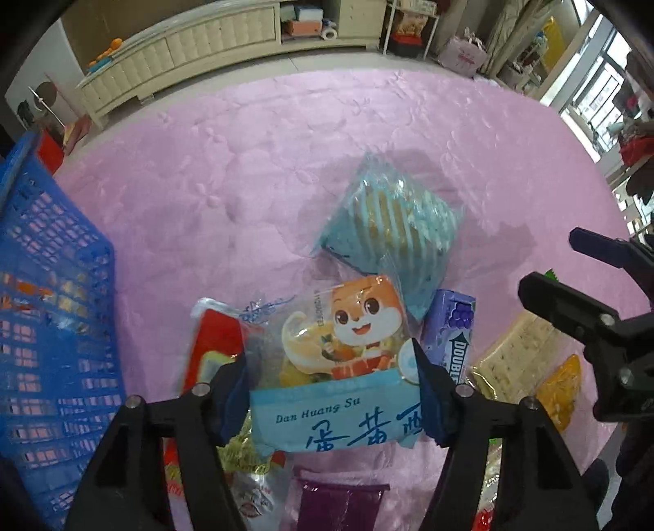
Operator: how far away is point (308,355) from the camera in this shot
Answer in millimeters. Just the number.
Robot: 91
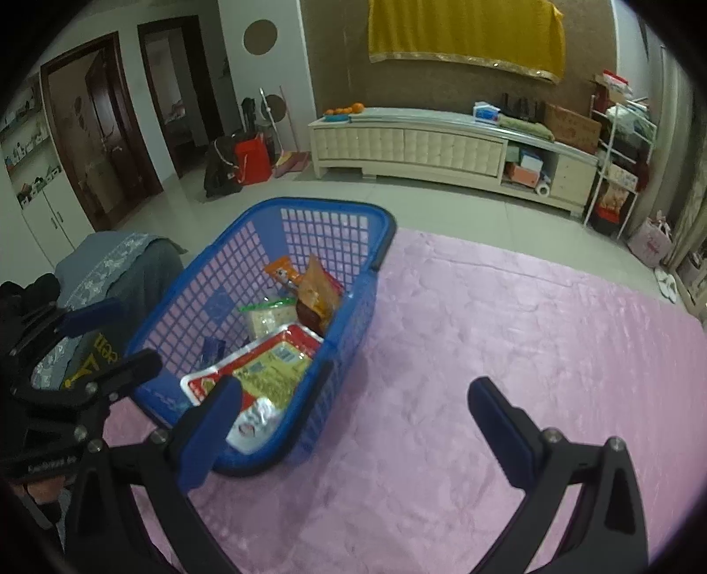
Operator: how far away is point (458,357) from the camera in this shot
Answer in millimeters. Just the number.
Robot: 276
